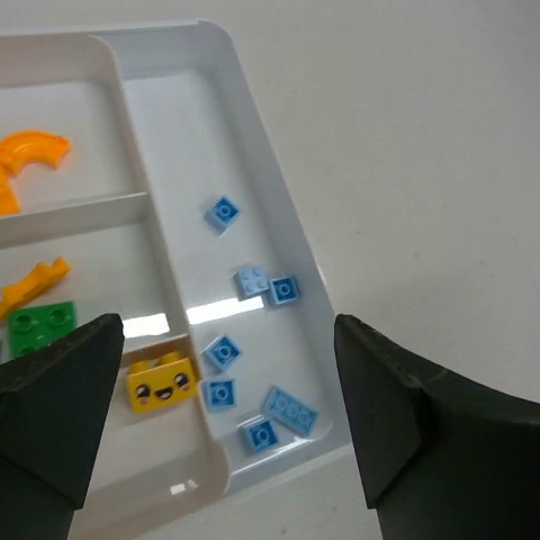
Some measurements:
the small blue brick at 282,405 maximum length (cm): 3.3
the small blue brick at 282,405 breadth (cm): 1.6
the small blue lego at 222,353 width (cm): 1.8
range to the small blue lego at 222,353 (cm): 25.5
